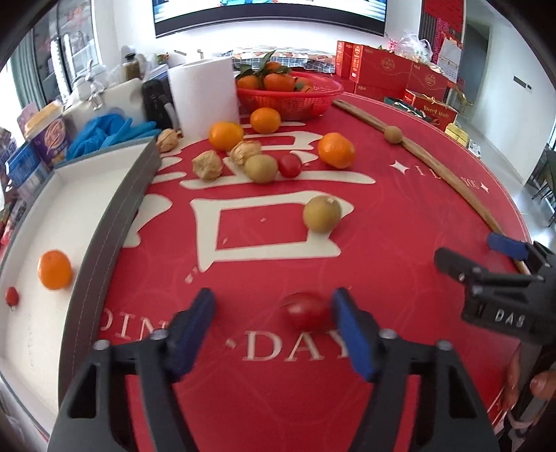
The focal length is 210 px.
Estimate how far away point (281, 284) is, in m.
0.128
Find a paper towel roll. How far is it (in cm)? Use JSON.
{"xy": [203, 87], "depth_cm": 18.2}
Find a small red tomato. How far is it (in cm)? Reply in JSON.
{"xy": [290, 165], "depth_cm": 17.3}
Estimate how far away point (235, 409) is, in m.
0.084
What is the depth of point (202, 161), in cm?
16.9
